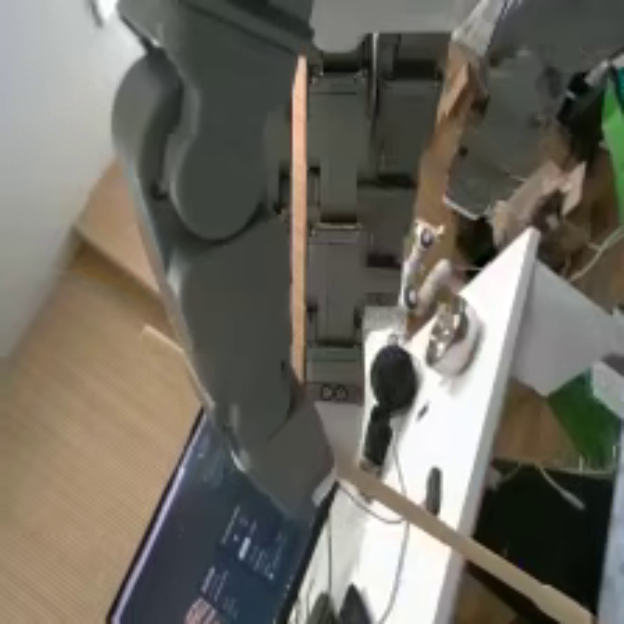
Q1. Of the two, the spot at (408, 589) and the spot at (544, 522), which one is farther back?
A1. spot at (544, 522)

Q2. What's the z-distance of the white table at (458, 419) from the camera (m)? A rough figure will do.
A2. 0.60

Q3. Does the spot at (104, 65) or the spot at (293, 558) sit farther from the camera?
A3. spot at (104, 65)

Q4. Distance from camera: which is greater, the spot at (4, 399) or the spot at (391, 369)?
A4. spot at (4, 399)

